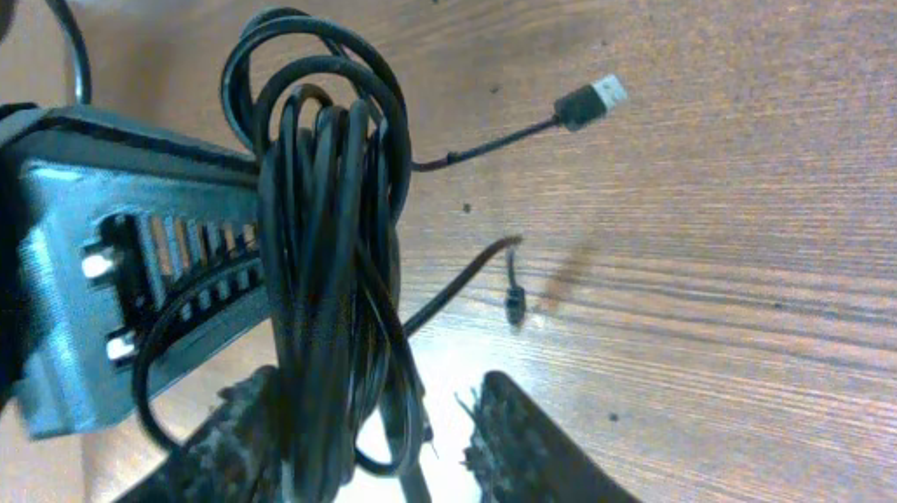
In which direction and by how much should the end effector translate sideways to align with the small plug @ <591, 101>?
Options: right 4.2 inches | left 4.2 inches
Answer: right 4.2 inches
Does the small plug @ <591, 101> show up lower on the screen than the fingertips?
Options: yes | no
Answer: no
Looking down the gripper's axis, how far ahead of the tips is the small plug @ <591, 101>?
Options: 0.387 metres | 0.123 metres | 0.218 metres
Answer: 0.218 metres
